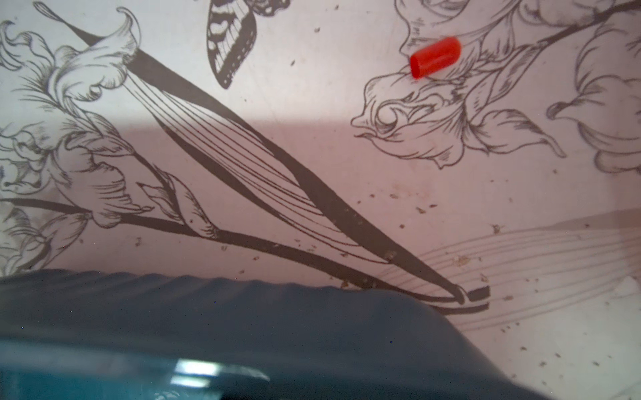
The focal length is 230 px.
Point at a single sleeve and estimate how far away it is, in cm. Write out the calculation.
Position in the image: (435, 57)
Opposite edges: (429, 45), (441, 69)
Apparent span = √((441 - 429)² + (69 - 45)²) = 27 px
Real span ≈ 1.0 cm
Depth = focal length · real span / apparent span = 230 · 1.0 / 27 = 8.5 cm
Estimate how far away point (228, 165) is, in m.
0.105
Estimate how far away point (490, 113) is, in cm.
9.3
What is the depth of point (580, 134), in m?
0.089
